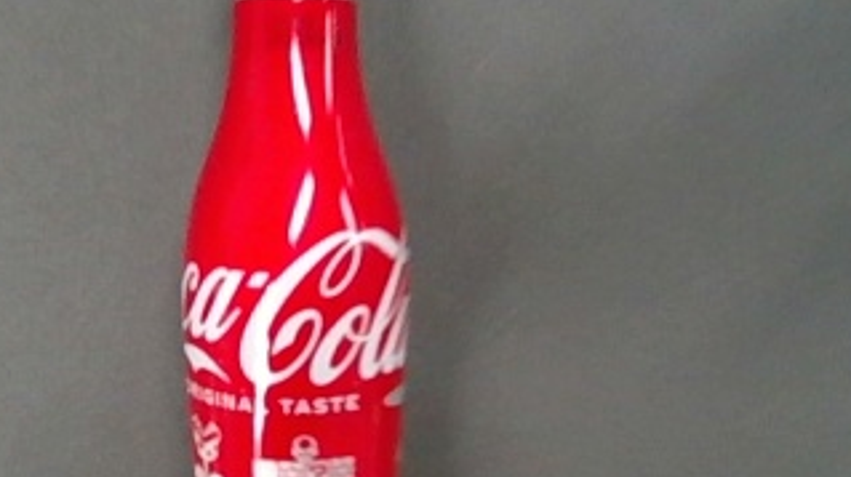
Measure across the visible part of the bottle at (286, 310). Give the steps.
Physical size ≈ 4.9 cm
Endpoints: (182, 310), (409, 310)
Size in pixels = 409 - 182 = 227 px
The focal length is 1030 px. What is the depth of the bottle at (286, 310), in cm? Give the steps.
Depth = focal length * physical size / size in pixels = 1030 * 4.9 / 227 = 22.2 cm
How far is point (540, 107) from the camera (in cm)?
26.1
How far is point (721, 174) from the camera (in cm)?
26.7
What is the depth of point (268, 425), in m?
0.22
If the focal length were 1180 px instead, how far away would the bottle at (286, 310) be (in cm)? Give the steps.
Depth = focal length * physical size / size in pixels = 1180 * 4.9 / 227 = 25.5 cm
